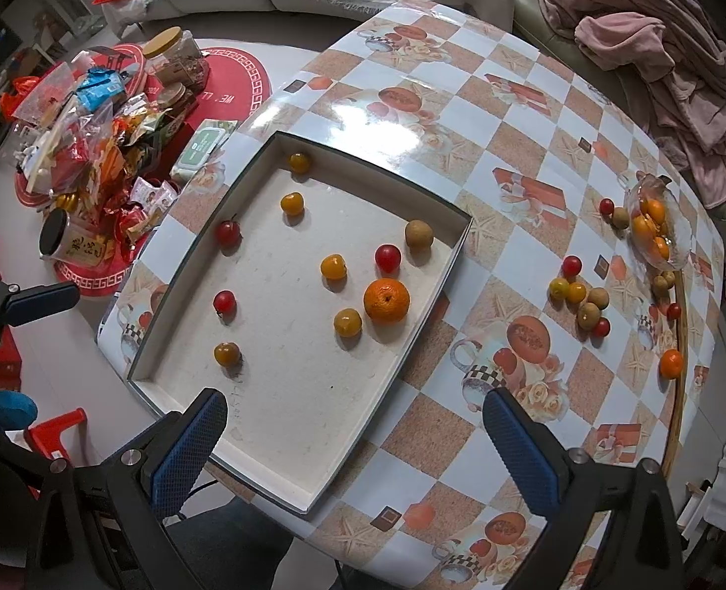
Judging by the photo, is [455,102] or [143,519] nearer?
[143,519]

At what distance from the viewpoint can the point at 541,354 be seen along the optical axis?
25.8 cm

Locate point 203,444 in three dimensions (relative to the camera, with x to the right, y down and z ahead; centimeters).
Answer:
(-5.3, 5.0, 8.3)

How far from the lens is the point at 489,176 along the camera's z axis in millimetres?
290

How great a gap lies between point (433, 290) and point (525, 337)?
4.07 inches

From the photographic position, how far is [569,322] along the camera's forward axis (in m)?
0.26

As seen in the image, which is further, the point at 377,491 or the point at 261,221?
the point at 261,221

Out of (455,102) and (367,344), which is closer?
(367,344)

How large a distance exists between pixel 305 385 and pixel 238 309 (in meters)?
0.09

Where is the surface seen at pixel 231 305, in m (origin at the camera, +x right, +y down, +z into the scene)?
(-0.117, 0.009, 0.255)

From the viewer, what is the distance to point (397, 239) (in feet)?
0.91

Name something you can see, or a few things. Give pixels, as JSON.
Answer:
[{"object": "wooden stick", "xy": [678, 412]}, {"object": "clear bowl", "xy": [660, 228]}, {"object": "shallow white tray", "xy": [438, 281]}]

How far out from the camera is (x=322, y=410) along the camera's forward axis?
0.25 metres

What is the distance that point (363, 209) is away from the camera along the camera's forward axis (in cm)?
28.4

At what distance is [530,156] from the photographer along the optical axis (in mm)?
295

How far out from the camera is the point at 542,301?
26.7 centimetres

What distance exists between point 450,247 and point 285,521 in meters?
0.31

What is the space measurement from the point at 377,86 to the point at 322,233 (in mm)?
213
